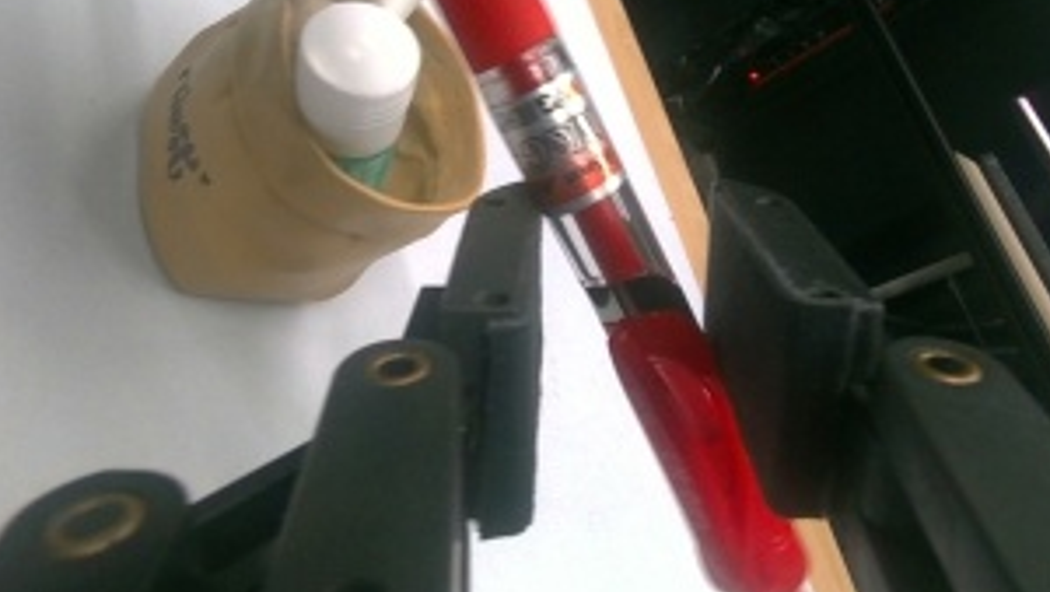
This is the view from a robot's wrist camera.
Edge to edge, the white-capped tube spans 26mm.
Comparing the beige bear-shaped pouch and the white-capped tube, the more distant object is the beige bear-shaped pouch.
